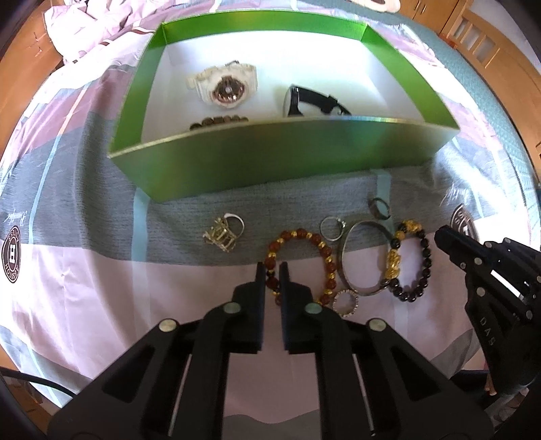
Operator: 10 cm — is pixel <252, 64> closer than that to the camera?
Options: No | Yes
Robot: No
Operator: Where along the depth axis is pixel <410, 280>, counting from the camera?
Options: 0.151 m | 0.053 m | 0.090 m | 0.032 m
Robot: 0.151 m
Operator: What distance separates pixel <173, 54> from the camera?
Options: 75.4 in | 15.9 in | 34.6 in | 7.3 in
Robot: 7.3 in
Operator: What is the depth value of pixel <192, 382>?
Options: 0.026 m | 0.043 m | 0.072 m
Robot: 0.043 m
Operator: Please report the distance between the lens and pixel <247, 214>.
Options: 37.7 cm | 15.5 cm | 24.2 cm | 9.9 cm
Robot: 15.5 cm
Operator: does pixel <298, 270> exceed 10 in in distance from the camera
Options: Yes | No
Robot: No
